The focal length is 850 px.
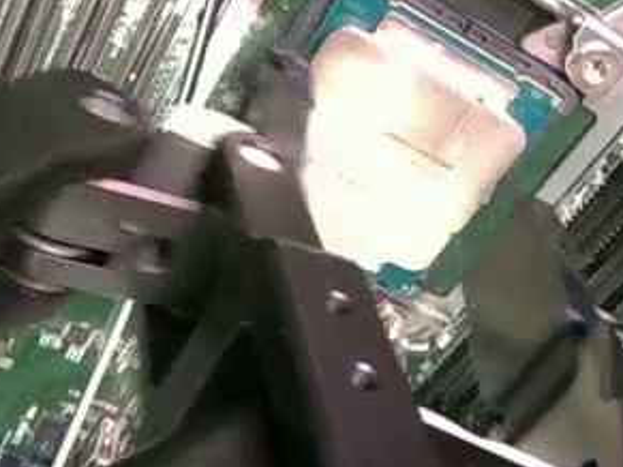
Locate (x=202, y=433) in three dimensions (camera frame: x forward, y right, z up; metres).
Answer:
(0.076, -0.010, -0.018)

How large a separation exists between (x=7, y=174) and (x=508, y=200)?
0.11 metres

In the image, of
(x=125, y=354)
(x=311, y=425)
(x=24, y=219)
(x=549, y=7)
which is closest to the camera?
(x=311, y=425)

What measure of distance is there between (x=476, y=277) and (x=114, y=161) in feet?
0.26

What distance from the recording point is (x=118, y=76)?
0.521 ft

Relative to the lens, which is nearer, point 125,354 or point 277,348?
point 277,348

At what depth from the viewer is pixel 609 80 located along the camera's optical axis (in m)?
0.15

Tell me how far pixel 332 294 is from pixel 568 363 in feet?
0.17

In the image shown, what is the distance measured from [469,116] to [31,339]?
0.12 meters

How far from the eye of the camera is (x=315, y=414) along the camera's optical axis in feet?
0.24

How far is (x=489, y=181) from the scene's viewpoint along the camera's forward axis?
162 mm

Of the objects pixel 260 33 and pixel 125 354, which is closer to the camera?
pixel 260 33

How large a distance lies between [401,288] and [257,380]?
0.10 metres

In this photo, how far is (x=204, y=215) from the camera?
4.20 inches

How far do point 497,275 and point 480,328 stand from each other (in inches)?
0.41

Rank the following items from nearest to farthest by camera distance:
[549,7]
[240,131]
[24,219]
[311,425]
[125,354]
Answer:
[311,425], [24,219], [240,131], [549,7], [125,354]

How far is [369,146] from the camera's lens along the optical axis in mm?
159

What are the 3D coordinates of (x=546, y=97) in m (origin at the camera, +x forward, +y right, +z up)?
(0.155, 0.044, 0.025)

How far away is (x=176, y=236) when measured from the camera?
10.6 centimetres

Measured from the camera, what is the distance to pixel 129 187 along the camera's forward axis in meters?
0.10

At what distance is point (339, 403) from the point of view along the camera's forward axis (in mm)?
75

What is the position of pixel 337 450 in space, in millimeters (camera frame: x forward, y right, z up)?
(70, 2, -18)

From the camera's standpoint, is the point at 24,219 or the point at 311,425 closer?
the point at 311,425
